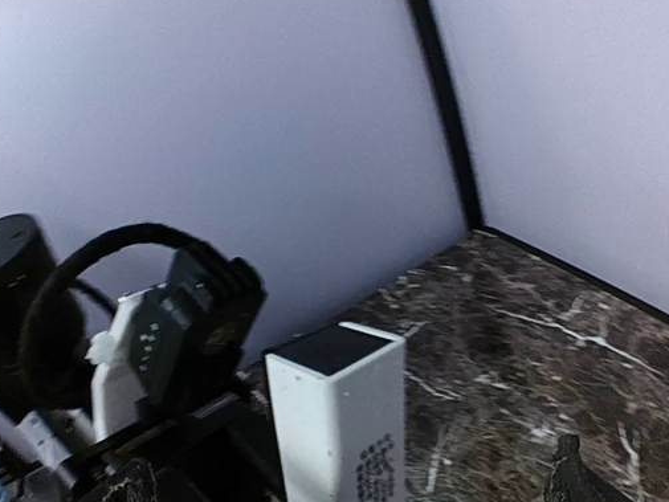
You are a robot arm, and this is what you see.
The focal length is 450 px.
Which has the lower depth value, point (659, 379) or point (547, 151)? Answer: Point (659, 379)
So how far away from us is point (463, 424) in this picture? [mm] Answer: About 507 millimeters
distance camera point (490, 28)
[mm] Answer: About 596 millimeters
